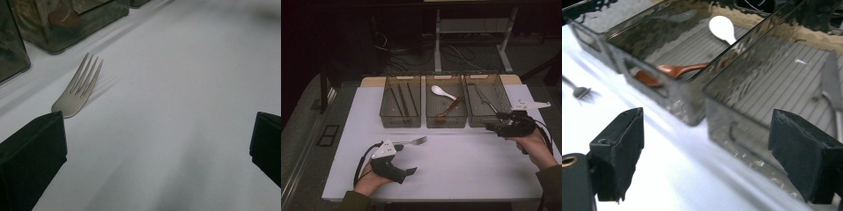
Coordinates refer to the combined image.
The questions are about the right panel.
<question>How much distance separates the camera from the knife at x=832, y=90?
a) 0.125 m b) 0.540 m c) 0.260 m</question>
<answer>c</answer>
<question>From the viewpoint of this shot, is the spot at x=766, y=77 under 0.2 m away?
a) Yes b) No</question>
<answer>b</answer>
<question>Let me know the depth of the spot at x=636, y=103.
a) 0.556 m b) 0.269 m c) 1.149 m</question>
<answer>b</answer>
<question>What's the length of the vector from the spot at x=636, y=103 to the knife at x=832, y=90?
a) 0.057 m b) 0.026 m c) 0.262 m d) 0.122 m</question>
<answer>c</answer>
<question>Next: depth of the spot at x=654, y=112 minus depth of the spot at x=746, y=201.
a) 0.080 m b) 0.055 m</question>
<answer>a</answer>
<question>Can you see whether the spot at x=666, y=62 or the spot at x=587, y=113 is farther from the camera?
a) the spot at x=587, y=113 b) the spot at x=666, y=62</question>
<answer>b</answer>
